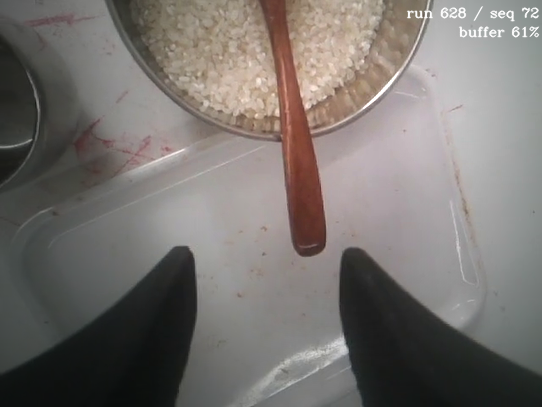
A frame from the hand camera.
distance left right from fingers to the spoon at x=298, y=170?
right: 0.5 in
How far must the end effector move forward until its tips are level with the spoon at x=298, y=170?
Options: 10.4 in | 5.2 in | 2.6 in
2.6 in
